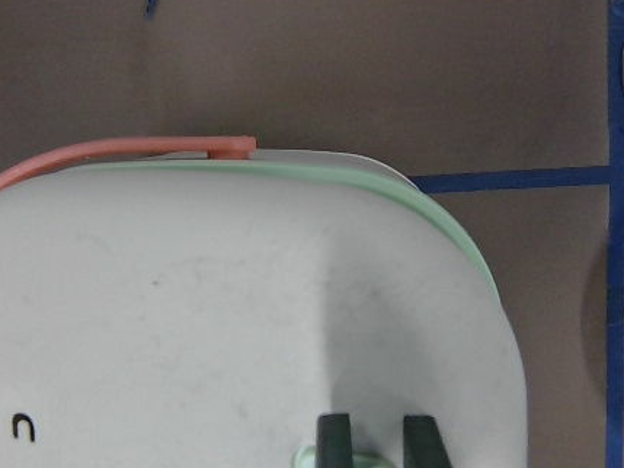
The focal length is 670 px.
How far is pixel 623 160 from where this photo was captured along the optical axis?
0.354 meters

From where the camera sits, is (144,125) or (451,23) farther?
(144,125)

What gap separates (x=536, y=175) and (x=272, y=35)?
0.160m

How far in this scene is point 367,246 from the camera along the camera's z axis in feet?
0.575

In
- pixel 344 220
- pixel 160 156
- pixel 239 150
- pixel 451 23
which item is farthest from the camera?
pixel 451 23

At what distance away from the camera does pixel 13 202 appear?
0.686 feet

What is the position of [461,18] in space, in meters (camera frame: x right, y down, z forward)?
(0.079, -0.113, 0.346)

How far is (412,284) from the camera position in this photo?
17.5 cm

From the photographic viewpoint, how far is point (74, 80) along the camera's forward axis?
1.209 feet

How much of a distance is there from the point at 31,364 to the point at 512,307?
0.845 ft

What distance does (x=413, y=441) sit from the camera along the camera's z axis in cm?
14.9

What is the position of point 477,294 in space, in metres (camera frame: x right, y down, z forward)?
(0.045, 0.016, 0.183)

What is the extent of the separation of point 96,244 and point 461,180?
0.222 metres

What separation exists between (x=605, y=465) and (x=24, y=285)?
0.336 metres

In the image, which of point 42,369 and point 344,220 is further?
point 42,369

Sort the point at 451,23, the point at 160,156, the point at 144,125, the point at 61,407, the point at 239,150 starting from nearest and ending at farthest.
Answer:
1. the point at 61,407
2. the point at 239,150
3. the point at 160,156
4. the point at 451,23
5. the point at 144,125

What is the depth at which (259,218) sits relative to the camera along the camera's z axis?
0.598 ft

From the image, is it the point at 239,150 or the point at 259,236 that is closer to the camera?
the point at 259,236

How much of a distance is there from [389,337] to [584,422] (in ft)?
0.860

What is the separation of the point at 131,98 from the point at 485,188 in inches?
7.83

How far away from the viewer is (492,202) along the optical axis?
0.364 m

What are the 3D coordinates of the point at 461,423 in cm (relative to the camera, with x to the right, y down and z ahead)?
(3.9, 5.0, 17.7)

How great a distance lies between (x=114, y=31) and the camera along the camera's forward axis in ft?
1.187
